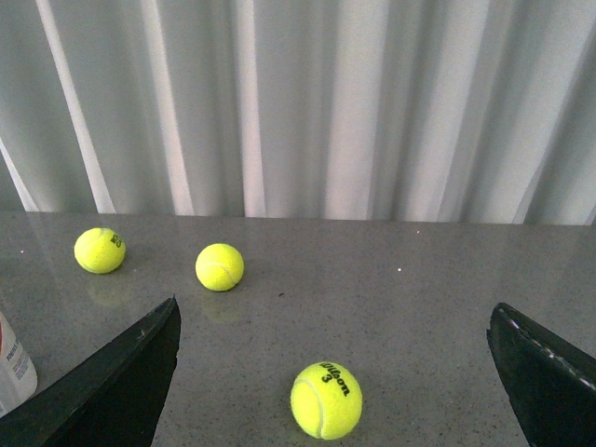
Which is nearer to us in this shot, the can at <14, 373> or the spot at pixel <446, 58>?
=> The can at <14, 373>
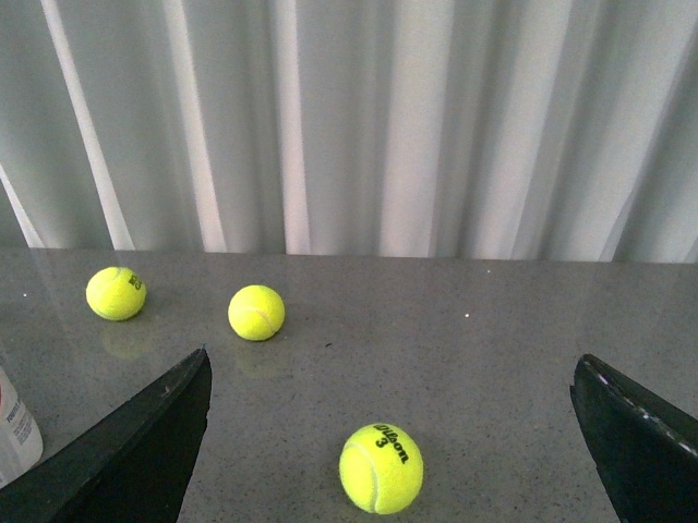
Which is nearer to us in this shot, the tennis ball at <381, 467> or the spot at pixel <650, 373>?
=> The tennis ball at <381, 467>
